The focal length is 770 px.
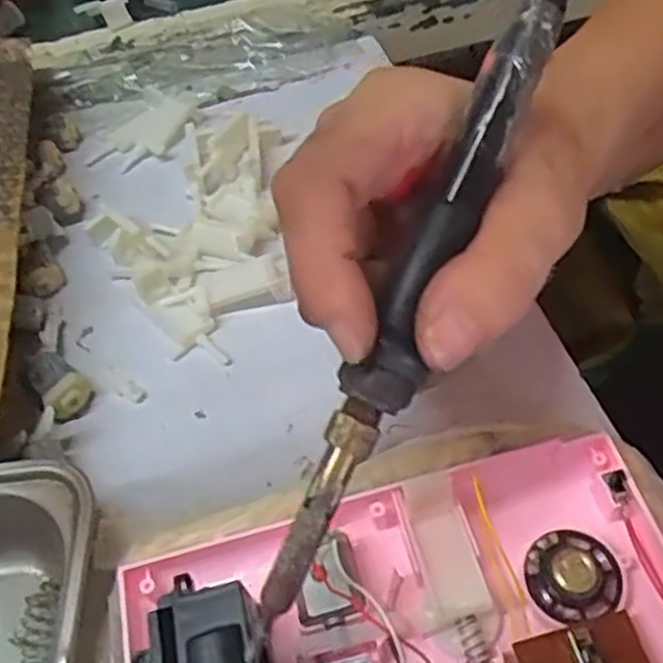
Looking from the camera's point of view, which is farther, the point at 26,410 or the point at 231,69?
the point at 231,69

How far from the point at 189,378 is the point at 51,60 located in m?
0.247

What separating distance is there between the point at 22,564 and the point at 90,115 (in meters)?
0.267

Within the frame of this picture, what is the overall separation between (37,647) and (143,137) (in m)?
0.265

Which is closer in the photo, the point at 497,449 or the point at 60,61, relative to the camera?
the point at 497,449

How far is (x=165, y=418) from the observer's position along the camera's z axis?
32.2 cm

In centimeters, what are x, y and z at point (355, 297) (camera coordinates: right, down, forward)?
(0.6, -0.8, 17.7)

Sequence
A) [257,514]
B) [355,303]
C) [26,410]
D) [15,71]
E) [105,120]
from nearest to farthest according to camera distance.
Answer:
[355,303] < [257,514] < [26,410] < [15,71] < [105,120]

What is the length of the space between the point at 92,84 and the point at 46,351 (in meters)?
0.195

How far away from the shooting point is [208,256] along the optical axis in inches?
14.68

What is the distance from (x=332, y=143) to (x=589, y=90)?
0.119 meters

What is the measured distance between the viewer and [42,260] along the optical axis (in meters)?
0.370

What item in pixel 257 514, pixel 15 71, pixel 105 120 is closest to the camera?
pixel 257 514

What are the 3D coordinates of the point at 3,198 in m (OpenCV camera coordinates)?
(-0.148, -0.060, 0.349)

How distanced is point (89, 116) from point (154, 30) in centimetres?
7.1

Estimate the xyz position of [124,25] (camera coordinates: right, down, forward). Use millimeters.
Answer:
(-128, -189, 469)

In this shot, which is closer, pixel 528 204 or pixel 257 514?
pixel 528 204

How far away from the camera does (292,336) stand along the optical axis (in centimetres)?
34.4

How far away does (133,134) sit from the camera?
43.0cm

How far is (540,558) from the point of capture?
24.0 centimetres

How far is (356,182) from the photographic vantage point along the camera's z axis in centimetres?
18.2

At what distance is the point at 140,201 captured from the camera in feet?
1.353

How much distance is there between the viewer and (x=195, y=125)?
0.426 meters
